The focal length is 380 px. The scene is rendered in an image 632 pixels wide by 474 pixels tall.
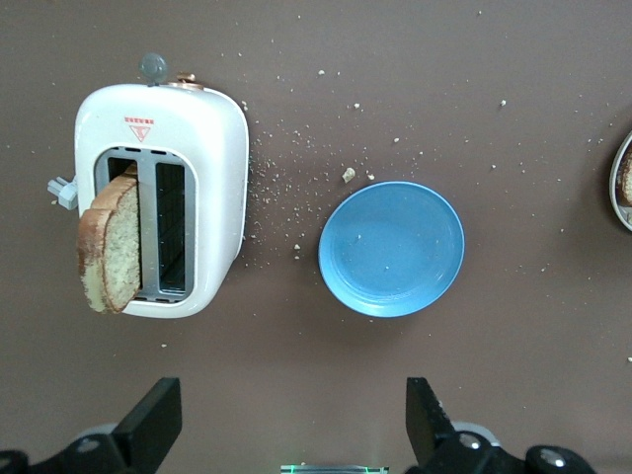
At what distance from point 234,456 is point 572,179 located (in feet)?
2.286

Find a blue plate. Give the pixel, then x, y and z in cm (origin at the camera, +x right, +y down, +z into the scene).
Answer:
[392,248], at (10.2, 1.0, 53.7)

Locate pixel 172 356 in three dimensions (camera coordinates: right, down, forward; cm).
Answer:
(-23.0, 18.0, 59.4)

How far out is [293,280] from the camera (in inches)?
21.84

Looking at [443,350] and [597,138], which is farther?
[443,350]

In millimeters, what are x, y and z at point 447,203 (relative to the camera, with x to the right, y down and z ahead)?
(165, -48, 493)

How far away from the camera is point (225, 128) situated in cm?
35.8

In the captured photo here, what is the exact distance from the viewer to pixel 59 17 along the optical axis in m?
0.428

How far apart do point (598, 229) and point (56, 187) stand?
73.2 cm

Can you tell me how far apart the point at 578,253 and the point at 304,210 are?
404mm

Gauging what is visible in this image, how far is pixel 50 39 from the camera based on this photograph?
43.5 cm

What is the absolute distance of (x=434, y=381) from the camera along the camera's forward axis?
627 mm

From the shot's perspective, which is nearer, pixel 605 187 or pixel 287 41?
pixel 287 41

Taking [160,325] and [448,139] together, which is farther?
[160,325]

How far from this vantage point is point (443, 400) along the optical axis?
2.107 feet

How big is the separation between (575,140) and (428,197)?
0.678 ft

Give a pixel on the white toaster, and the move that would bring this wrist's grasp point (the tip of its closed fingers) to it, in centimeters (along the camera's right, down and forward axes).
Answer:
[212,159], offset (-8.4, -13.4, 17.1)

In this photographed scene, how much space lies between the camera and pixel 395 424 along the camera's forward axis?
0.657 m

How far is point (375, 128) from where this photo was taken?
1.588 feet
